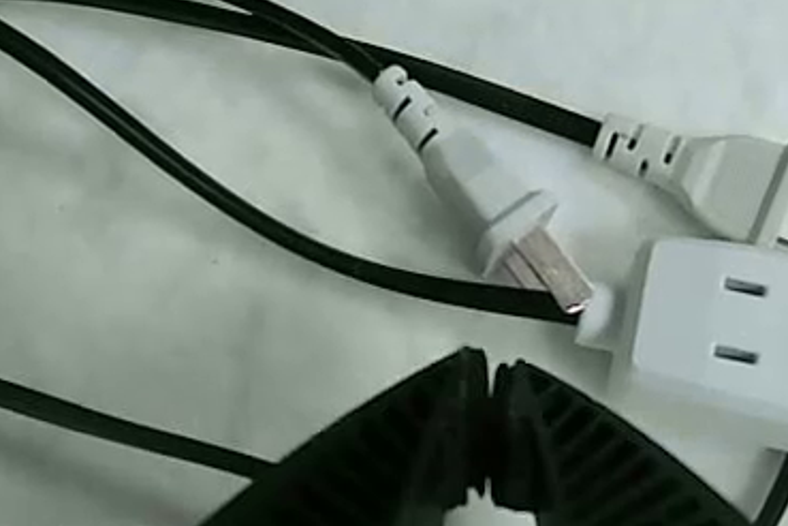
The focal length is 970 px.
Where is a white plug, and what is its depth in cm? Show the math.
Location: (778, 347)
Edges: (731, 428), (769, 250)
Apparent span = sqrt((769 - 731)**2 + (428 - 250)**2) = 182 px
Real span ~ 3.1 cm
Depth = focal length * real span / apparent span = 970 * 3.1 / 182 = 16.5 cm
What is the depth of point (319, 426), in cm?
16.7
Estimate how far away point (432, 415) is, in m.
0.118
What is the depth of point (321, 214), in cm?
17.8
